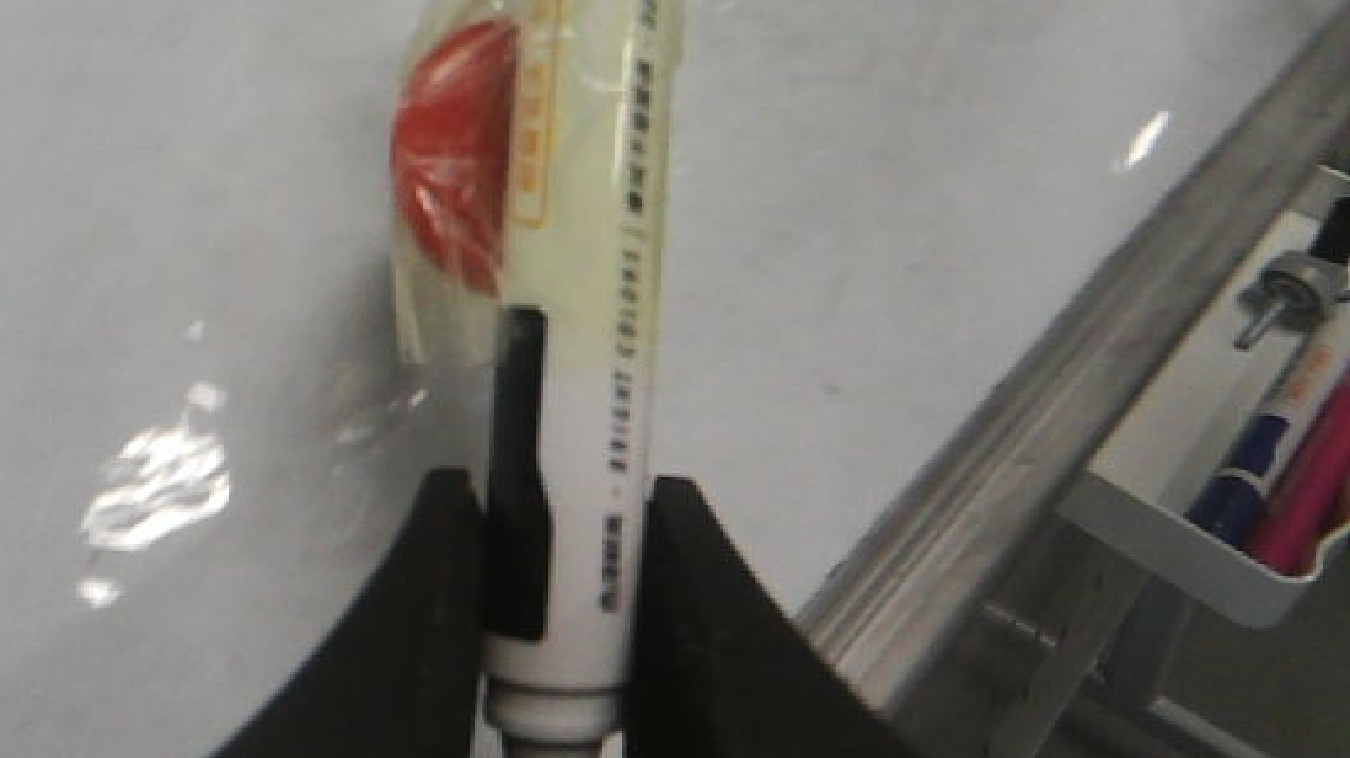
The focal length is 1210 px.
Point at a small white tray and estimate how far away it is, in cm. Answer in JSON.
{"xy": [1179, 419], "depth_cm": 41.8}
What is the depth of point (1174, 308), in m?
0.23
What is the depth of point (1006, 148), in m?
0.23
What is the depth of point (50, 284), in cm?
13.8
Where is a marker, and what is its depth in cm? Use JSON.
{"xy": [601, 171], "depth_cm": 10.7}
